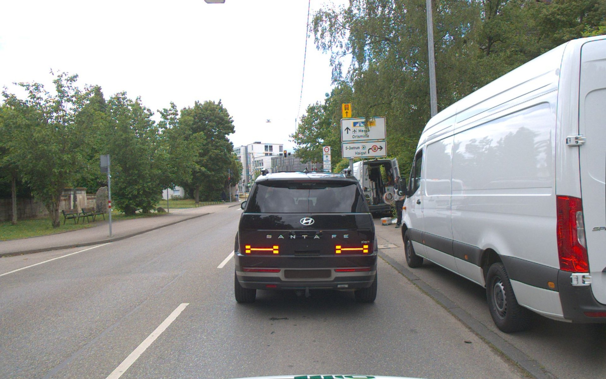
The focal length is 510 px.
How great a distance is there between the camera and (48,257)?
1399cm

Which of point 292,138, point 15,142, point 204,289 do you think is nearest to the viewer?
point 204,289

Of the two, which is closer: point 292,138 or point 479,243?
point 479,243

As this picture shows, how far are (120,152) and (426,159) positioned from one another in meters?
26.9

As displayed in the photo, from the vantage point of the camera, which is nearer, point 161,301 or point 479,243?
point 479,243

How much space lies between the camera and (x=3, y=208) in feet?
94.5

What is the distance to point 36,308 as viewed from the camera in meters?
6.99

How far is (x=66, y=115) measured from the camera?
21.8m

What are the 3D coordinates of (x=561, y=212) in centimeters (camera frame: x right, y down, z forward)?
(205, 20, 412)

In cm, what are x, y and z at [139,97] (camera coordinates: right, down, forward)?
(-1047, -525, 3164)

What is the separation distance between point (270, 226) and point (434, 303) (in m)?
2.51

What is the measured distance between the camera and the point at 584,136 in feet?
12.9

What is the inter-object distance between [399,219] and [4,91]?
1655 centimetres

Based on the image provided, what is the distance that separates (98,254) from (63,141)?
9929 millimetres

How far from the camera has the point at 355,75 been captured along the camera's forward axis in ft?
82.1

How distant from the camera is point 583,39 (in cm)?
407

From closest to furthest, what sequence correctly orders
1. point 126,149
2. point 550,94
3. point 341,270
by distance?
1. point 550,94
2. point 341,270
3. point 126,149

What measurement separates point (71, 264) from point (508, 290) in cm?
1004

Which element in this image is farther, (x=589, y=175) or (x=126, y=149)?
(x=126, y=149)

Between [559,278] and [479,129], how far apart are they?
2266mm

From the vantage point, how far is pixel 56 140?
79.3 ft

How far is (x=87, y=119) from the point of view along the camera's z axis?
22.2 metres

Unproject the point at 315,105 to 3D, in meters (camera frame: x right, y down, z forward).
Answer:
(0.95, -9.55, 63.15)
